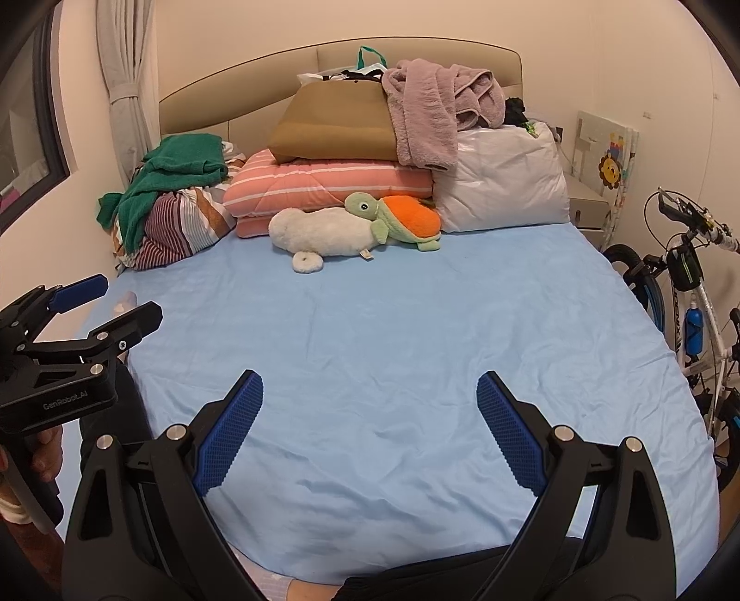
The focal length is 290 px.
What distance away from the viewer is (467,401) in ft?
1.327

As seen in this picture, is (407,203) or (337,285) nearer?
(337,285)

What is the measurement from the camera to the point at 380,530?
0.888 feet

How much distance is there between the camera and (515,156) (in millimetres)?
635

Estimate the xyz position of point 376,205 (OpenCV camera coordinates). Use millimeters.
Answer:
(17, -236, 699)

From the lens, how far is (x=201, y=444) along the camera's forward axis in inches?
2.61

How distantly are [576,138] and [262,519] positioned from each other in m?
1.940

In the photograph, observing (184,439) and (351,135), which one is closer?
(184,439)

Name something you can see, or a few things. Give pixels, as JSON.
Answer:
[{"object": "bicycle", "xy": [694, 287]}]

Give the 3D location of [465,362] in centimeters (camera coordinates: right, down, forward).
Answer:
(16.3, 11.0, 45.8)

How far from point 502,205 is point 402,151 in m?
0.308

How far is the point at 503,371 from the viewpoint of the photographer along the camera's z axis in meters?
0.434

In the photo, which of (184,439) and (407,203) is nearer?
(184,439)

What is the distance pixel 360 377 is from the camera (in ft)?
1.495

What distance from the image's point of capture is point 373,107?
69.9 cm

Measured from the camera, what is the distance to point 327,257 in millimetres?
711

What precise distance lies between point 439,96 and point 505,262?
46.6cm

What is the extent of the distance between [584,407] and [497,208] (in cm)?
55.1
